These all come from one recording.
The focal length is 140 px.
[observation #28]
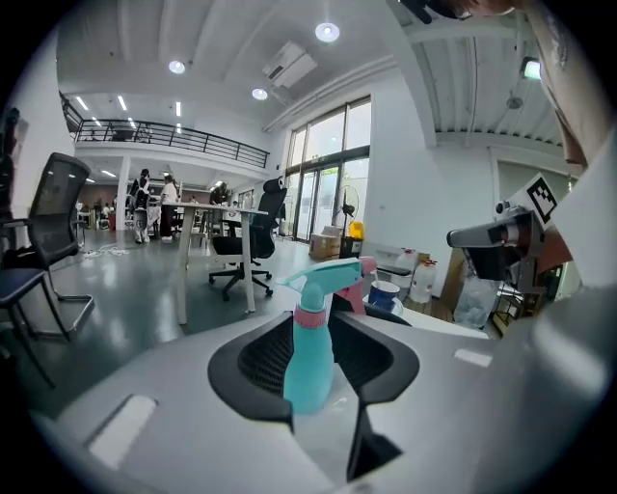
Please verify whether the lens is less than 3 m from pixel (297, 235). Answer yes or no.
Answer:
no
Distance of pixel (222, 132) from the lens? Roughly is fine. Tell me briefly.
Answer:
4.1 m from the camera.
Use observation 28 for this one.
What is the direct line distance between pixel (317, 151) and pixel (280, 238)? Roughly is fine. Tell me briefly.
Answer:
Around 3.2 m, point to point.
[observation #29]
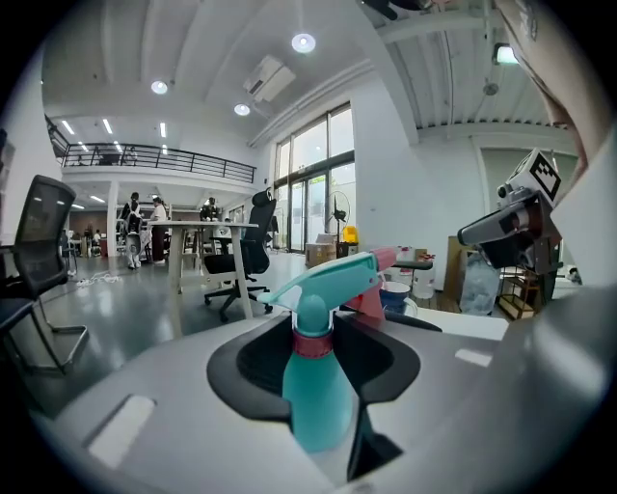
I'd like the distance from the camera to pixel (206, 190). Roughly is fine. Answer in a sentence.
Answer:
I'd say 4.6 m.
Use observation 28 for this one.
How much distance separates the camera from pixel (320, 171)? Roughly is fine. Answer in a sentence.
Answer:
Its depth is about 4.1 m.
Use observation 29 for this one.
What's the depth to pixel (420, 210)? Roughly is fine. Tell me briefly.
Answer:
2.1 m from the camera.
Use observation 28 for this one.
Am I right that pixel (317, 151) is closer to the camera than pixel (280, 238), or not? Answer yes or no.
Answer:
yes
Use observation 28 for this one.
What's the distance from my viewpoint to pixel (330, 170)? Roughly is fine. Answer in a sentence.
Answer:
It's roughly 3.9 m from the lens.
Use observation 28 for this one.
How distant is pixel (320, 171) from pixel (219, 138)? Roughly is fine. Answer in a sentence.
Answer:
It's about 4.0 m.
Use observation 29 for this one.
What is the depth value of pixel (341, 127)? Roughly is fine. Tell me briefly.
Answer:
Approximately 3.3 m.
